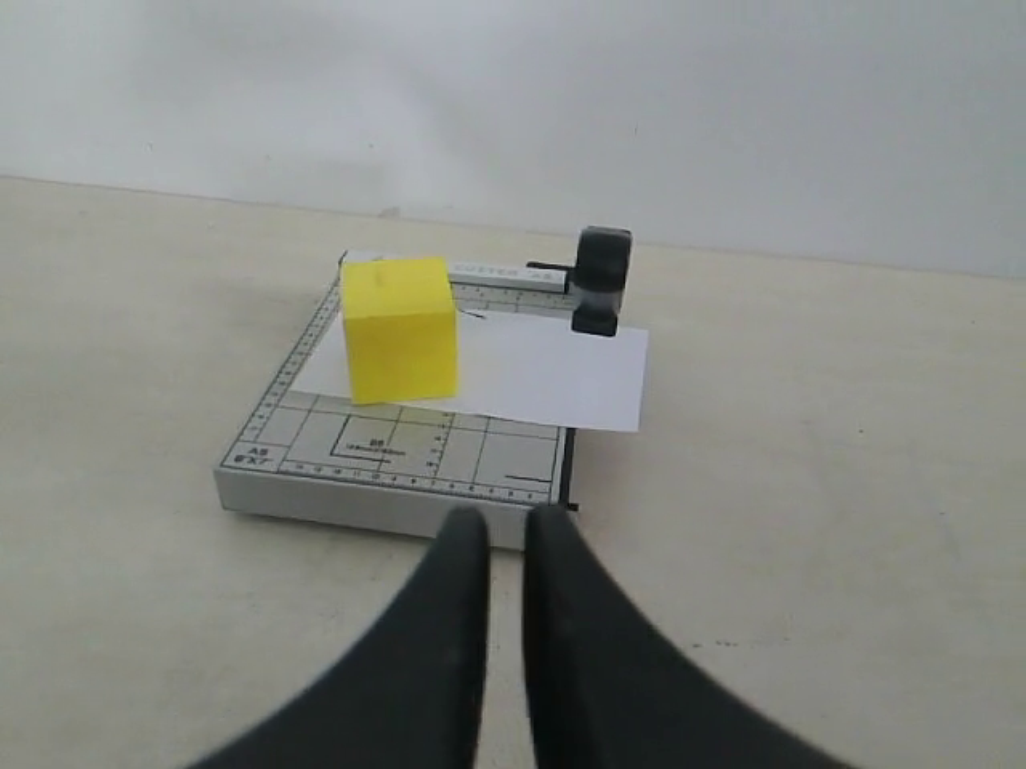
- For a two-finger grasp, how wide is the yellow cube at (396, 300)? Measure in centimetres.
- 6.0cm
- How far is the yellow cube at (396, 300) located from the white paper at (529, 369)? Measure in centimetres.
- 9.7cm
